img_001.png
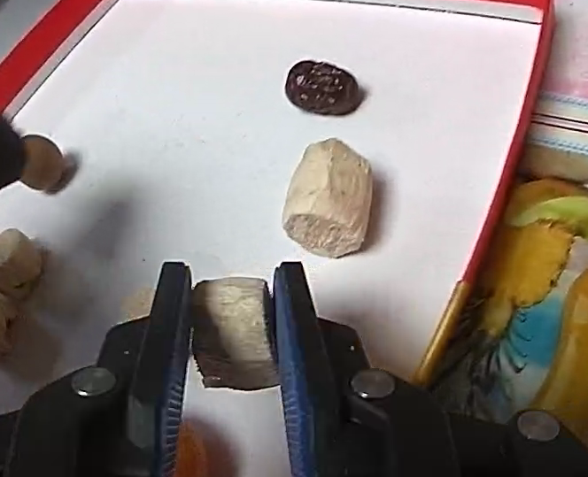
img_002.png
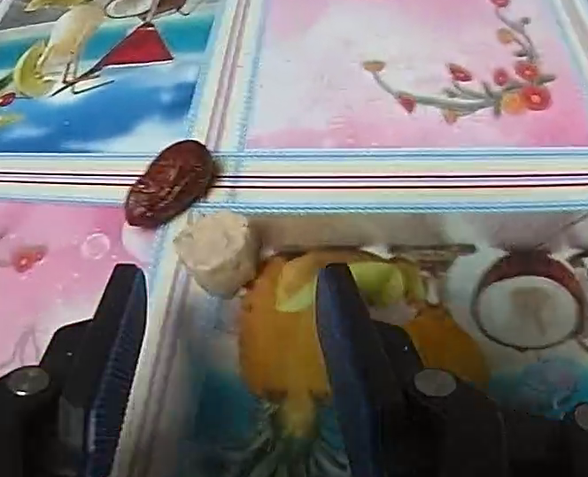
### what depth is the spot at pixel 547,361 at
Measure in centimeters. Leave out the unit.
13.2

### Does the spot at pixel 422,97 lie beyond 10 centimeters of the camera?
Yes.

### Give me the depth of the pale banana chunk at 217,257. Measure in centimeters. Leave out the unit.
14.2

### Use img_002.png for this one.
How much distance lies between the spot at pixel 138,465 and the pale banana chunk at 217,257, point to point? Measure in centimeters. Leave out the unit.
5.9

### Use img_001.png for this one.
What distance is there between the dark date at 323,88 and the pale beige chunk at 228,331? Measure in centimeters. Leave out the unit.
10.2

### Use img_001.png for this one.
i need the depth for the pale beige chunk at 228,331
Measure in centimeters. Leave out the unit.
12.1

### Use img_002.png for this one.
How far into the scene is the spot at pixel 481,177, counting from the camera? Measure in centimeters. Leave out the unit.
16.3

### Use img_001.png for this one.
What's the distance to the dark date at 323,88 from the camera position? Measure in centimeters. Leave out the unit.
18.7

